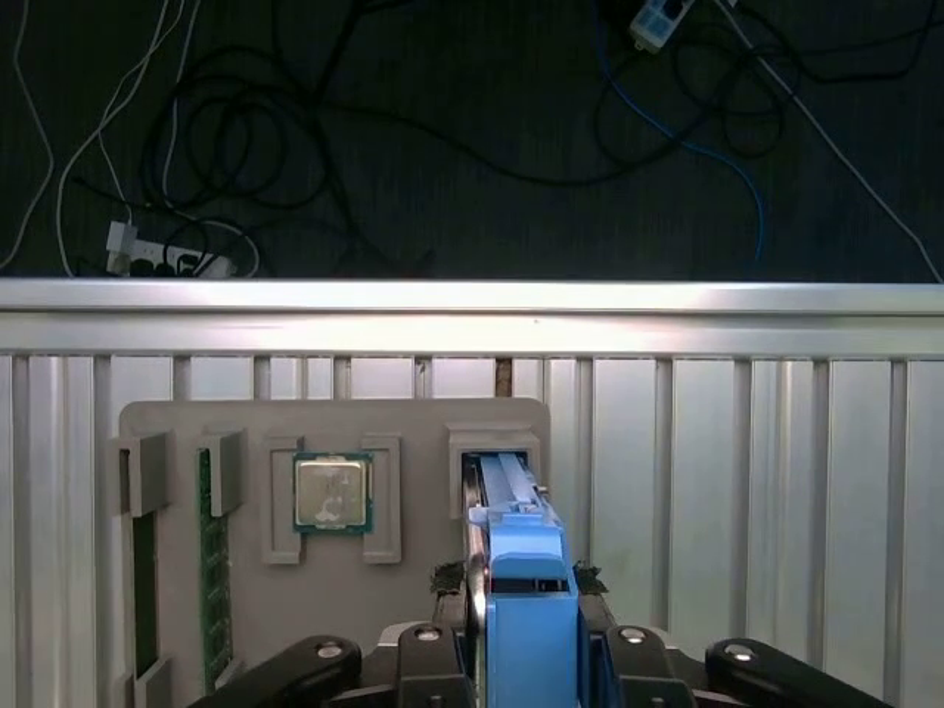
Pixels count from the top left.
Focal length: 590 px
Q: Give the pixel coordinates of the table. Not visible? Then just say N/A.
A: (738, 488)
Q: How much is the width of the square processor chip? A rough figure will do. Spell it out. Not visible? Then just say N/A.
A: thirty-five millimetres
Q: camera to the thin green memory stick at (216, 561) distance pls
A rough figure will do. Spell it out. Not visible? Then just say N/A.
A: two hundred sixty-three millimetres
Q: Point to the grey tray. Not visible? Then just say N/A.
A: (415, 428)
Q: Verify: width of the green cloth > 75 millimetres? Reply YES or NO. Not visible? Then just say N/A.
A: N/A
